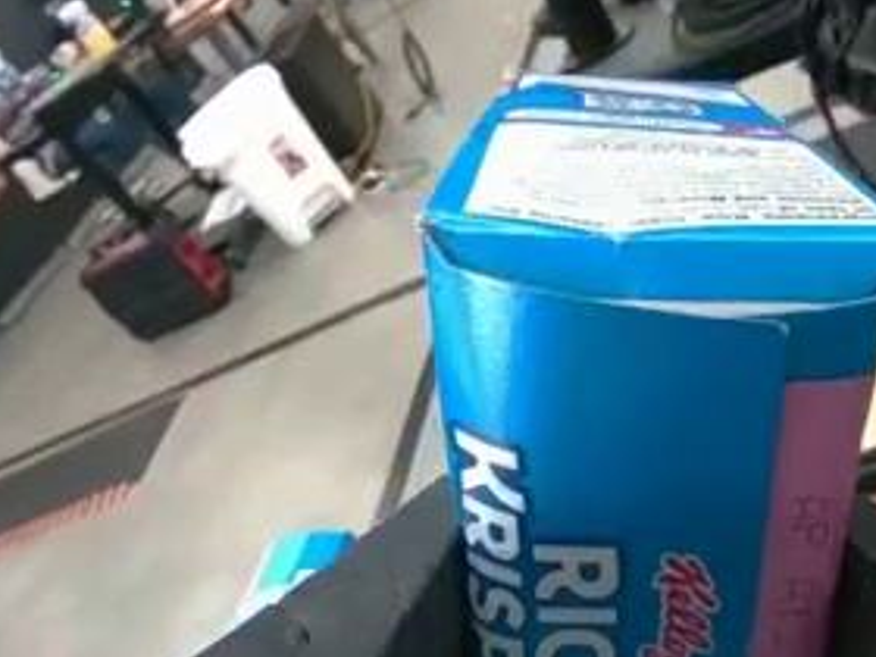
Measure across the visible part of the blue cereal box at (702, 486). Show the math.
True span ≈ 3.3 cm
Endpoints: (455, 486), (852, 486)
Apparent span = 852 - 455 = 397 px
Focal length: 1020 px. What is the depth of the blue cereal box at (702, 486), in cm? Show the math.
Distance = focal length · true span / apparent span = 1020 · 3.3 / 397 = 8.5 cm
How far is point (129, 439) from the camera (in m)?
3.46
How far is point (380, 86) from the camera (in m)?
4.78
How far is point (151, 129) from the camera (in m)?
4.03
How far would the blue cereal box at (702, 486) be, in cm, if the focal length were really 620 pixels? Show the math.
Distance = focal length · true span / apparent span = 620 · 3.3 / 397 = 5.2 cm
